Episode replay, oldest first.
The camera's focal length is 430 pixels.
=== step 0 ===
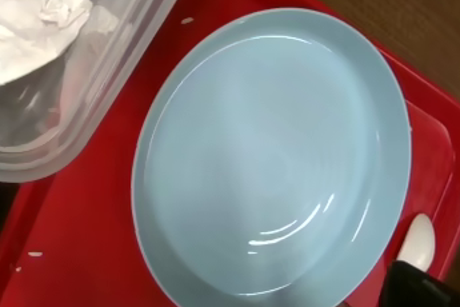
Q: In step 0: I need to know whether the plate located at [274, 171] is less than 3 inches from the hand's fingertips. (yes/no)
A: no
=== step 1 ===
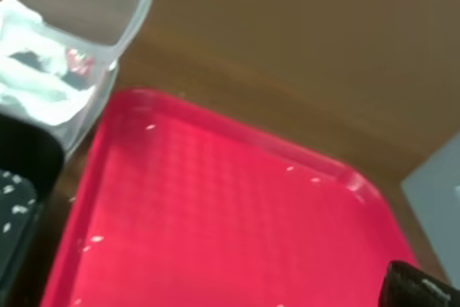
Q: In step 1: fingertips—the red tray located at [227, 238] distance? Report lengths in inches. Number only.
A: 9.7
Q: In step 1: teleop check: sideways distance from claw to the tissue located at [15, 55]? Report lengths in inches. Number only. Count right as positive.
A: -5.2
